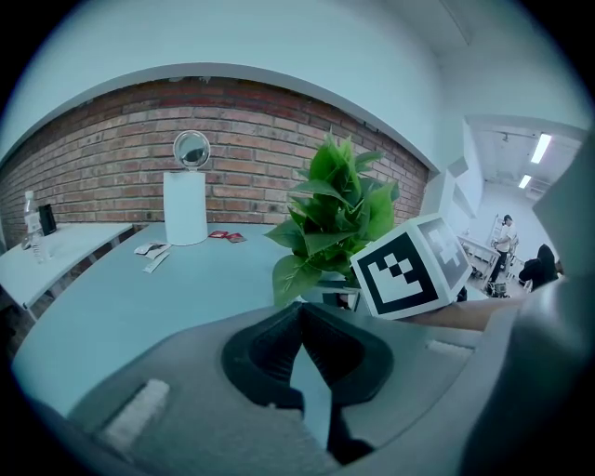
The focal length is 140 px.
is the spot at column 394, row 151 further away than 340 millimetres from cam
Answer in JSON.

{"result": true}

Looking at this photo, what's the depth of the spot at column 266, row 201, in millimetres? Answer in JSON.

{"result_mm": 649}

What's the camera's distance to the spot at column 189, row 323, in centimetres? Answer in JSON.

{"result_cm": 15.5}

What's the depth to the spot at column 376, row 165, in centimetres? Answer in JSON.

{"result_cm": 80.1}

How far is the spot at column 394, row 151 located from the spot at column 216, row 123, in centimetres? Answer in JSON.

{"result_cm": 112.2}

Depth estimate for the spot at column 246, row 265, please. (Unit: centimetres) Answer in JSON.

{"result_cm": 32.6}

